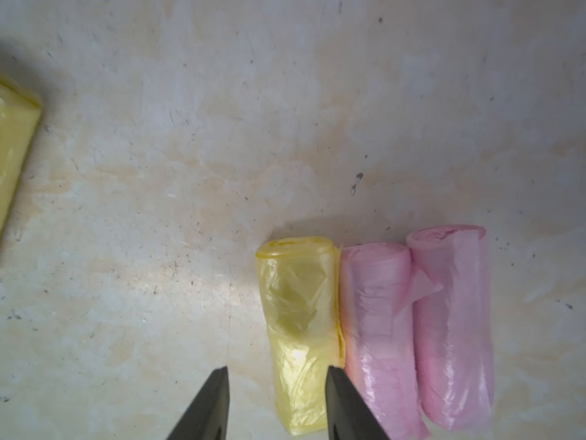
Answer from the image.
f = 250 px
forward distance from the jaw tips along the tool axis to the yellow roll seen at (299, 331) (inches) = 1.1
